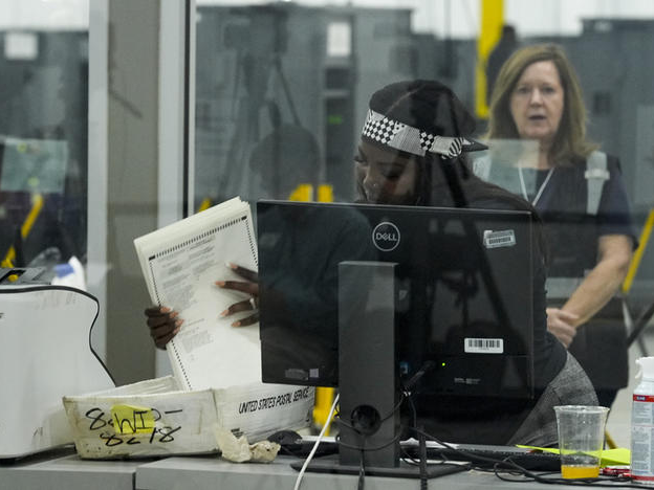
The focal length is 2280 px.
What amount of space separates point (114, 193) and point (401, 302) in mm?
2730

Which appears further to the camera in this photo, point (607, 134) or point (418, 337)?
point (607, 134)

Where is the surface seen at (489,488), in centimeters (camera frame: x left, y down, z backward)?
(-27, 40, -375)

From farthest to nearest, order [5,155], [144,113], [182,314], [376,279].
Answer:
[5,155], [144,113], [182,314], [376,279]

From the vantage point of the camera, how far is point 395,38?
7392mm

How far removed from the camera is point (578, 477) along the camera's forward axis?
3854mm

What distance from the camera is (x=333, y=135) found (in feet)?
24.0

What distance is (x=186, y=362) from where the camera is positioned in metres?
4.65

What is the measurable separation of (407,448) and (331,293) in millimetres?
336

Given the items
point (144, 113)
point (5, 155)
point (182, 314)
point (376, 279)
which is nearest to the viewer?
point (376, 279)

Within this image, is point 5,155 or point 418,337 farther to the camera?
point 5,155

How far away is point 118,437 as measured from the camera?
14.0ft

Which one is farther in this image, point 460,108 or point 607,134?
point 607,134

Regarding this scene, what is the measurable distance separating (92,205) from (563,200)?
1.57 meters

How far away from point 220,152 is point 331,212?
9.91 ft

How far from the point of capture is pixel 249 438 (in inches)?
171

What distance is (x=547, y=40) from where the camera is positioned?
24.3 feet

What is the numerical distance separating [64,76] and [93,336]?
2.21 metres

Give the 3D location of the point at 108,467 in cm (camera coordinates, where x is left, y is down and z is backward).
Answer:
(40, 41, -416)

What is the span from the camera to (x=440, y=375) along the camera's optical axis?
3.97 m

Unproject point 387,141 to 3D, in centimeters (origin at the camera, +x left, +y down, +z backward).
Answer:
(-13, -22, -495)

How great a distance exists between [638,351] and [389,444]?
357 cm

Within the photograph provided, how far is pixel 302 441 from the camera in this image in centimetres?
436
